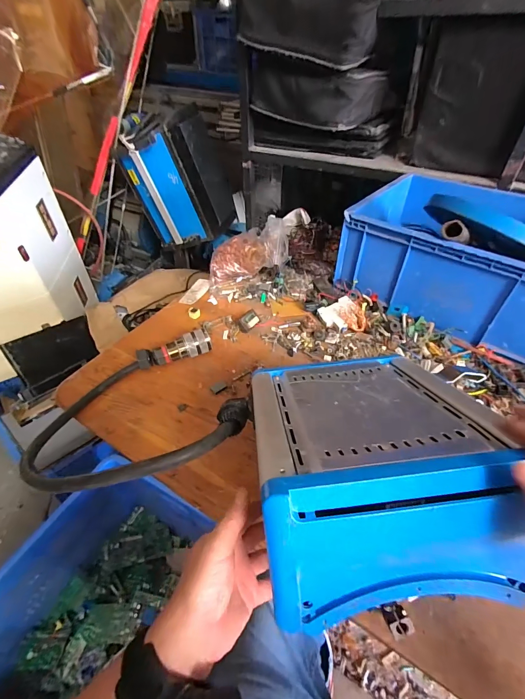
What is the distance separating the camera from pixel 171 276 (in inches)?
50.07

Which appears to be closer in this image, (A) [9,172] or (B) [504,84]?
(B) [504,84]

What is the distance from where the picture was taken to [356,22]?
0.69 meters

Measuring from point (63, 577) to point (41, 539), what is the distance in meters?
0.18

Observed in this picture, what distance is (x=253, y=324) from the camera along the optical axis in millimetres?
664

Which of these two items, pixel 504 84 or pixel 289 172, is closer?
pixel 504 84

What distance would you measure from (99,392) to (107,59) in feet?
3.42

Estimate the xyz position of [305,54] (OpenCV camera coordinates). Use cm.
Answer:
(10.0, -67.8, 75.3)

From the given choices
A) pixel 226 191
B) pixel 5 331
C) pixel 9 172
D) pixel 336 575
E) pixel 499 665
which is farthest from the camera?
pixel 226 191

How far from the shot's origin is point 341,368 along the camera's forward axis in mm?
440

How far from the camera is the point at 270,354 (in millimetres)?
638

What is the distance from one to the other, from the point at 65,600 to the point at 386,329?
1.01 meters

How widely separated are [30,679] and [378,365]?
3.312 feet

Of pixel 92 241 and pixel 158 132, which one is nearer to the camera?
pixel 158 132

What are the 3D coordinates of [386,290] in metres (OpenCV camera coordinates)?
(0.260, -0.124, 0.689)

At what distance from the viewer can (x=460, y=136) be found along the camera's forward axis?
77.2cm

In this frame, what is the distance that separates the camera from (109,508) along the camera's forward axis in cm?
88.8

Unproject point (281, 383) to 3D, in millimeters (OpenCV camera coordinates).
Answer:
(25, 44, 427)

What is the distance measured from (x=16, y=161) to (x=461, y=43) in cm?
105.3

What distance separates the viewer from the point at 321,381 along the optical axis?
0.41m

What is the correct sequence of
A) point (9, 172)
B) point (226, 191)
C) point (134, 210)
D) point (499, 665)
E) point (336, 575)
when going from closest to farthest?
point (336, 575), point (499, 665), point (9, 172), point (226, 191), point (134, 210)

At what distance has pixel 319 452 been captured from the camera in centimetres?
27.2

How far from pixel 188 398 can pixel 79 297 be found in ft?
2.73
